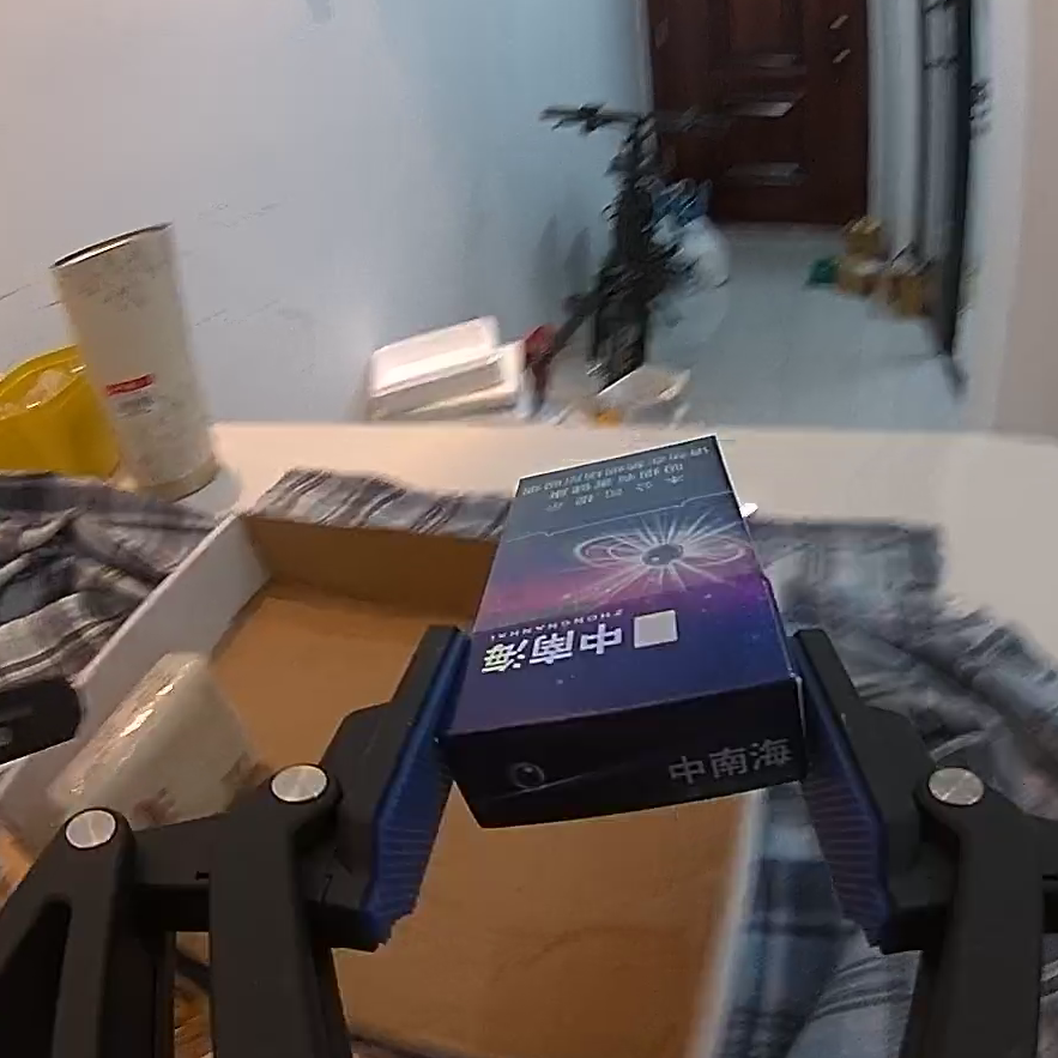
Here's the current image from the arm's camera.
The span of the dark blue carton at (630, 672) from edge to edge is 46 mm.
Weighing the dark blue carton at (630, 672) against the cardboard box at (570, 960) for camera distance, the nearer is the dark blue carton.
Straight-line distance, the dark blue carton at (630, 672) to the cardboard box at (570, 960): 136 mm.
